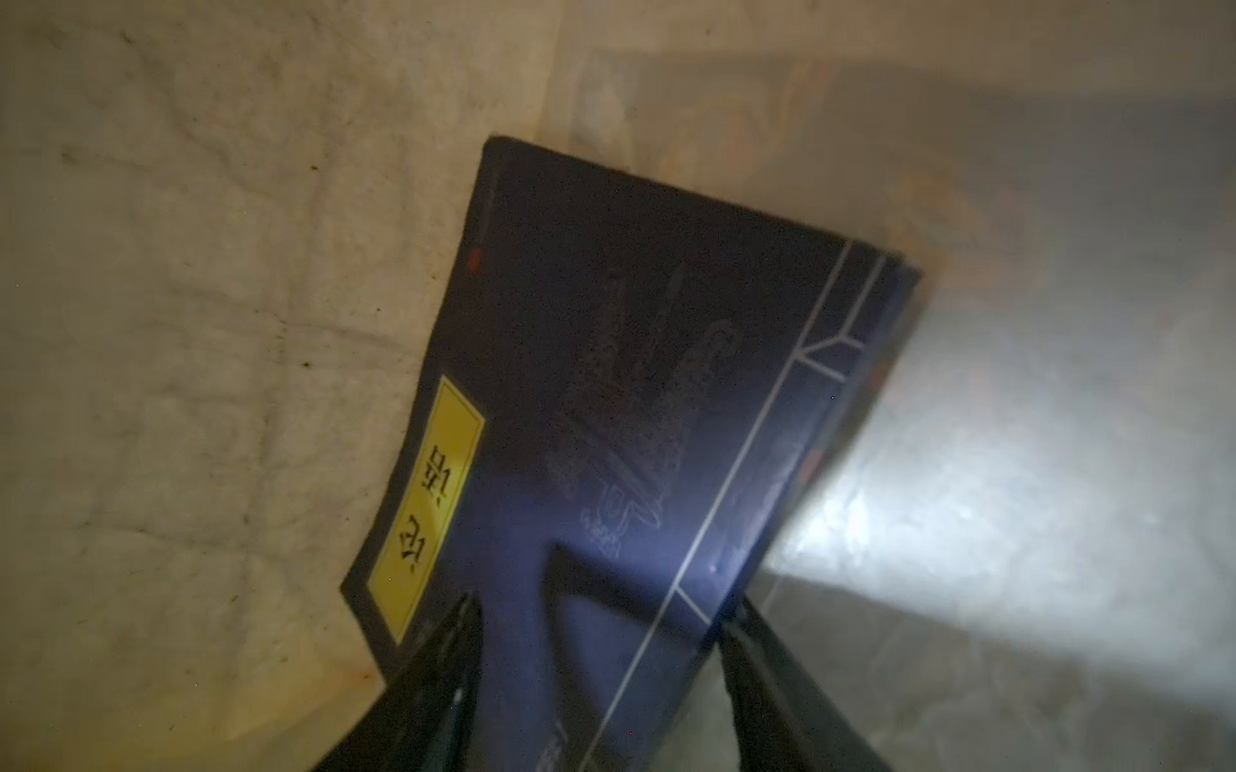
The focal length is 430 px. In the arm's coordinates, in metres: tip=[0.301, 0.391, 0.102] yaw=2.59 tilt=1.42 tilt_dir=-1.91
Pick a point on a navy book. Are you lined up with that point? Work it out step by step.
Navy book: at (634, 401)
Where the gripper would land, going straight down: (633, 632)
Offset right in the picture ≈ 0.025 m
Offset up in the picture ≈ 0.037 m
Picture right, in the arm's axes = (cos(yaw), sin(yaw)) = (cos(2.59), sin(2.59)) = (-0.852, 0.524)
Picture up, in the arm's axes = (-sin(yaw), cos(yaw)) = (-0.524, -0.852)
Move = offset right · picture right + offset up · picture up = 0.025 · (-0.852, 0.524) + 0.037 · (-0.524, -0.852) = (-0.041, -0.018) m
New position = tip + move = (0.301, 0.391) + (-0.041, -0.018) = (0.260, 0.373) m
Distance to move = √((-0.041)² + (-0.018)²) = 0.045 m
Lined up (within 0.02 m)? 0.045 ≥ 0.02, so no
